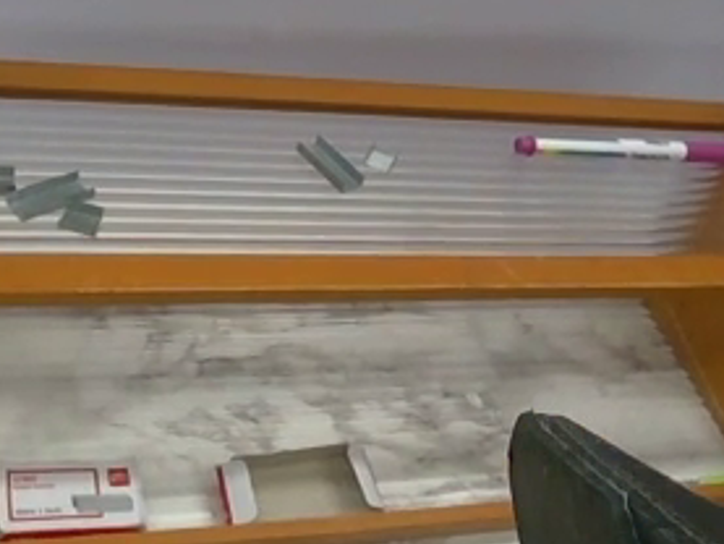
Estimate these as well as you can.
Work out how far point (233, 124) is from the camera's viewpoint. [mm] Roughly is fine.
481 mm
Work out how far point (205, 456) is from the camera's viewpoint. [mm] Roughly is fine.
527 mm
Work out how far point (98, 213) is from the camera's viewpoint. [mm] Roughly is fine.
411 mm
Work out how far point (560, 487) is from the camera's viewpoint. [mm] Roughly is fine.
131 mm
Work out how far point (113, 205) is from the camera's viewpoint. [mm] Roughly is fine.
417 mm
Work out how far point (260, 171) is from the camera's viewpoint. [mm] Roughly is fine.
460 mm
I need to know if point (48, 370) is closer than 390 mm to the camera. Yes or no?
no
How far is point (205, 456) away from point (260, 171) in mm? Roughly is fine.
160 mm
